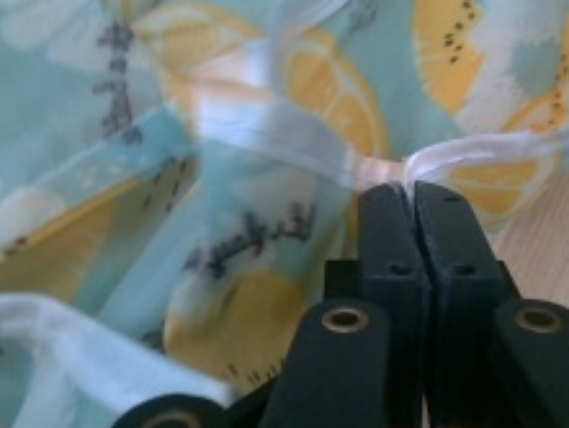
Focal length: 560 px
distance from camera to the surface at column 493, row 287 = 74mm
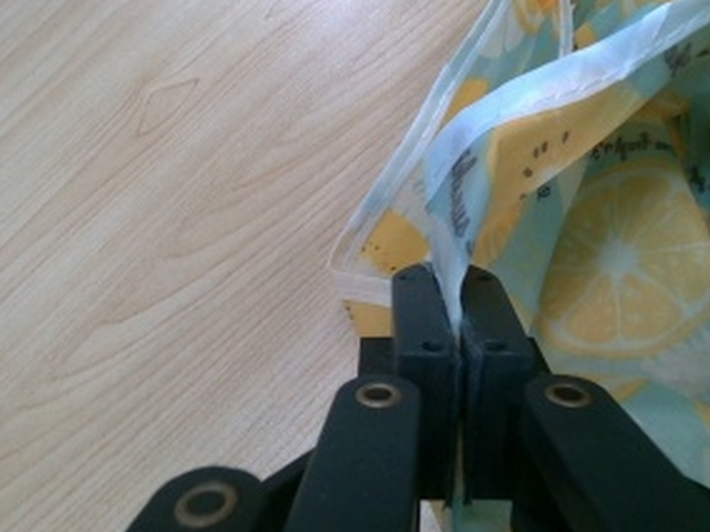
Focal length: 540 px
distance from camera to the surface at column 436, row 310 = 91mm
